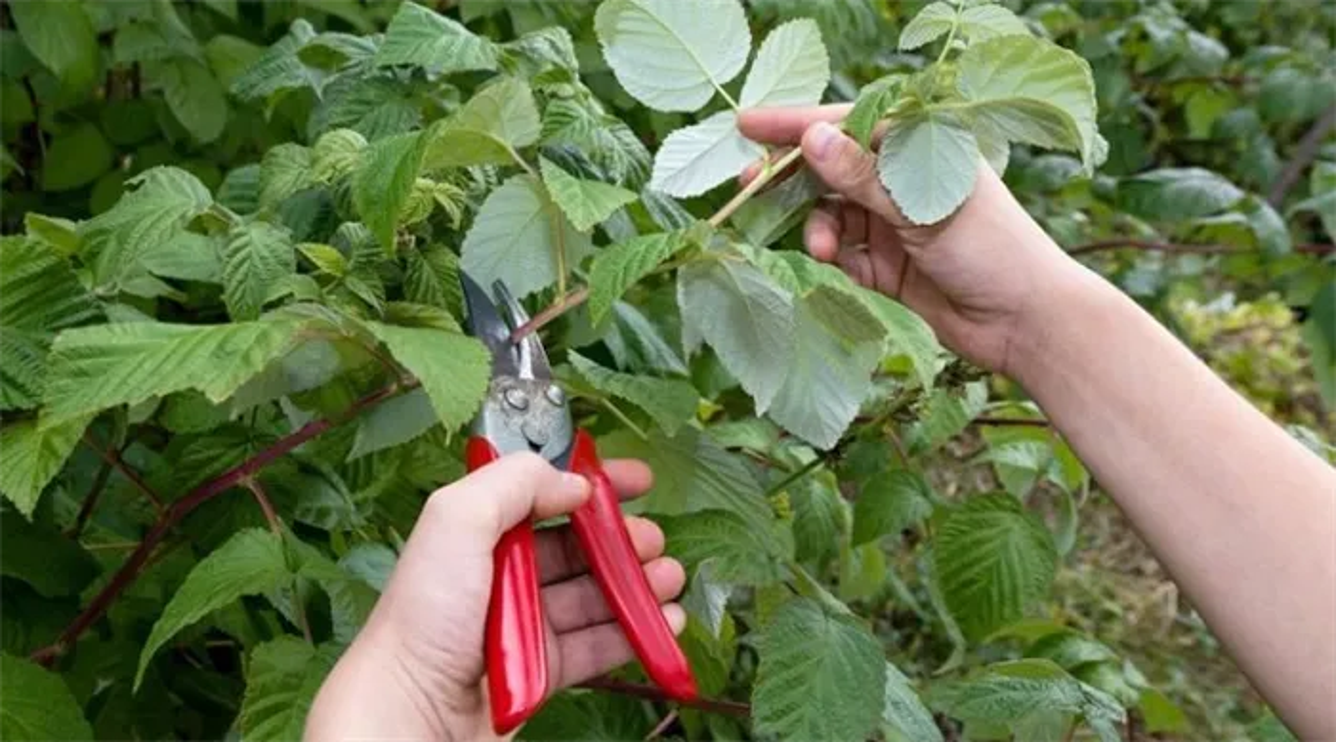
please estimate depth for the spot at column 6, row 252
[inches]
41.5 inches.

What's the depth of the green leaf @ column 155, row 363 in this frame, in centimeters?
93.1 centimeters.

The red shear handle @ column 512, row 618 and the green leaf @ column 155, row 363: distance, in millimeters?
194 millimeters.

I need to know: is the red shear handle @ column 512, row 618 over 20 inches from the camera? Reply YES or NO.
YES.

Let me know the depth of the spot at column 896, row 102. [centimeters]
102.0 centimeters.

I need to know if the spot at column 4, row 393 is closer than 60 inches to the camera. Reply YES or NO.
YES.

